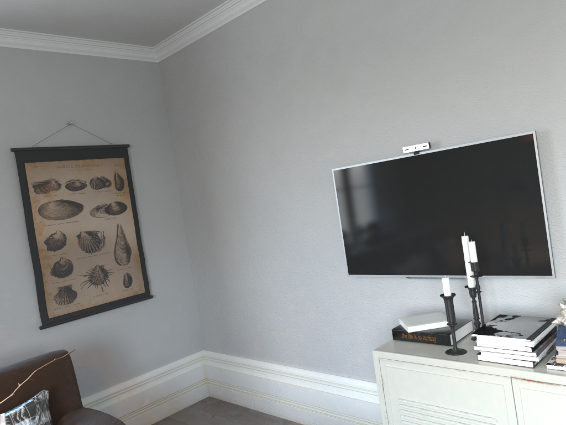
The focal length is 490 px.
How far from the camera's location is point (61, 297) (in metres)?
3.15

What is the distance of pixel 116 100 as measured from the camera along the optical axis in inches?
141

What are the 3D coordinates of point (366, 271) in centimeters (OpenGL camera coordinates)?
(45, -34, -265)

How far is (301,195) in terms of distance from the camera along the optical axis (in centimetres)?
297

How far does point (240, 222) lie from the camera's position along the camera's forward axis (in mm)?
3396

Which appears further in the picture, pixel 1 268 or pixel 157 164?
pixel 157 164

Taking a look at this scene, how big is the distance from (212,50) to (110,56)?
787mm

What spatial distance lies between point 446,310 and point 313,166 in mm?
1242

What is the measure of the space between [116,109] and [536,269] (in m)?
2.90

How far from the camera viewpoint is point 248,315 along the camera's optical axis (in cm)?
346

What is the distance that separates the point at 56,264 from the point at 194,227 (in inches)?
40.6

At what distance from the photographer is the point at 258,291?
3.35 meters

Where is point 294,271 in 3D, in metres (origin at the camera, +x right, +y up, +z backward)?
(0.07, -0.40, -3.09)

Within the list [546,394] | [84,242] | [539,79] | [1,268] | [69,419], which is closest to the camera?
[546,394]

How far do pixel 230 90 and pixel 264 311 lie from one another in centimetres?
151

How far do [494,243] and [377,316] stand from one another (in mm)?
806

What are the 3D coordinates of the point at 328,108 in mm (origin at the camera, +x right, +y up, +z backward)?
(255, 563, -2745)

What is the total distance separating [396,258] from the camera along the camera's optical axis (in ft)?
8.24

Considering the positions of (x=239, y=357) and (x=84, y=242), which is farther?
(x=239, y=357)

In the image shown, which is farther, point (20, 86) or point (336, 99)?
point (20, 86)

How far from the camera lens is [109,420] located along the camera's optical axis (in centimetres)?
229

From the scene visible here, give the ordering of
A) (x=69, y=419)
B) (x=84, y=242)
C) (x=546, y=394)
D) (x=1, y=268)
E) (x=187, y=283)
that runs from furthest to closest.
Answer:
1. (x=187, y=283)
2. (x=84, y=242)
3. (x=1, y=268)
4. (x=69, y=419)
5. (x=546, y=394)

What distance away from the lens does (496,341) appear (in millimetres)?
1748
